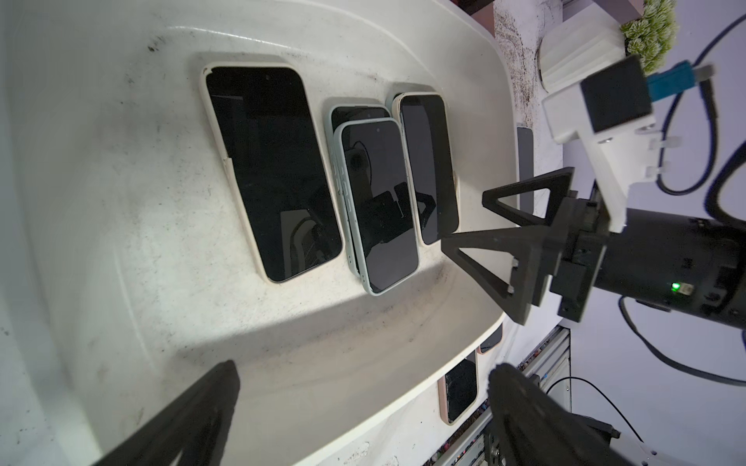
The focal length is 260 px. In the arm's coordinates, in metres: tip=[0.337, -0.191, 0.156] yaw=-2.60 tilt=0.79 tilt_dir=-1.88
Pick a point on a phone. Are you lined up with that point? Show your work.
Phone: pixel (255, 98)
Where the gripper would land if lowered vertically: (261, 301)
Error right in the image ~ -0.010 m
Error up in the image ~ 0.142 m
Image right, in the arm's axes = (cos(yaw), sin(yaw)) = (cos(-2.60), sin(-2.60)) = (-0.857, -0.516)
Image up, in the arm's axes = (-sin(yaw), cos(yaw)) = (0.516, -0.857)
Move = error right * image right + error up * image up = -0.010 * (-0.857, -0.516) + 0.142 * (0.516, -0.857) = (0.082, -0.117) m
Goal = tip + move = (0.337, -0.191) + (0.082, -0.117) = (0.419, -0.308) m
Length of the move = sqrt(0.082**2 + (-0.117)**2) = 0.143 m
Lined up (within 0.02 m)? 0.143 >= 0.02, so no
